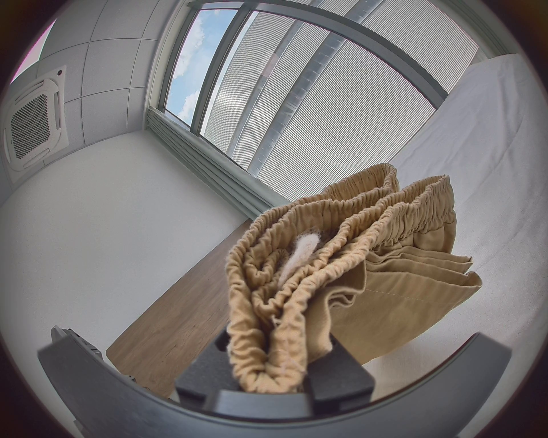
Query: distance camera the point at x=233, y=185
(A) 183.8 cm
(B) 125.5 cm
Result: (B)
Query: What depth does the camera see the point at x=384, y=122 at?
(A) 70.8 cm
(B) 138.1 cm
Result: (A)
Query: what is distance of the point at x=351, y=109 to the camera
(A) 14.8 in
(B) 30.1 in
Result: (B)
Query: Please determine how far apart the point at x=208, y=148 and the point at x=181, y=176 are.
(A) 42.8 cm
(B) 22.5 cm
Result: (A)
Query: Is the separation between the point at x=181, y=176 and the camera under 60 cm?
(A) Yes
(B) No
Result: (B)
